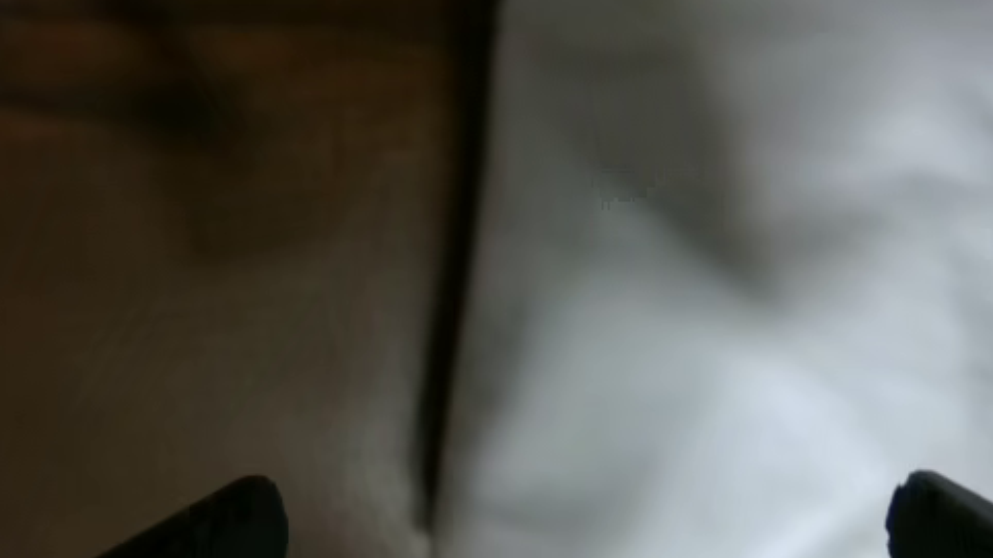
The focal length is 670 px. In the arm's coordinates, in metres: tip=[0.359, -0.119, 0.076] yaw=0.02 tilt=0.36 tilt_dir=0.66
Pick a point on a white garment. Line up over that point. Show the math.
White garment: at (839, 99)
Spot straight below the gripper: (498, 335)
Error right in the picture ≈ 0.091 m
Error up in the picture ≈ 0.059 m
Picture right, in the arm's axes = (cos(yaw), sin(yaw)) = (cos(0.02), sin(0.02)) = (1.000, 0.020)
Picture up, in the arm's axes = (-sin(yaw), cos(yaw)) = (-0.020, 1.000)
Move = error right × picture right + error up × picture up = 0.091 × (1.000, 0.020) + 0.059 × (-0.020, 1.000) = (0.090, 0.061) m
Goal = tip + move = (0.359, -0.119) + (0.090, 0.061) = (0.449, -0.058) m
Distance to move = √(0.090² + 0.061²) = 0.109 m
Lined up already (within 0.02 m)? 0.109 ≥ 0.02, so no
